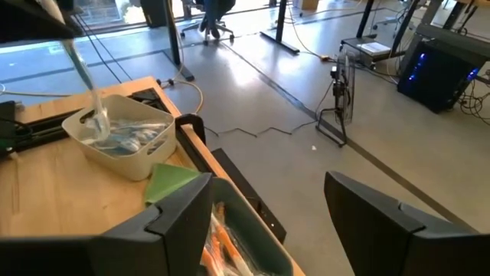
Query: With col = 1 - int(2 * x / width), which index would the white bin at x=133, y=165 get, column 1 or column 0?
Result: column 1
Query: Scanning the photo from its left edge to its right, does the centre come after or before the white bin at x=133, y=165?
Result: after
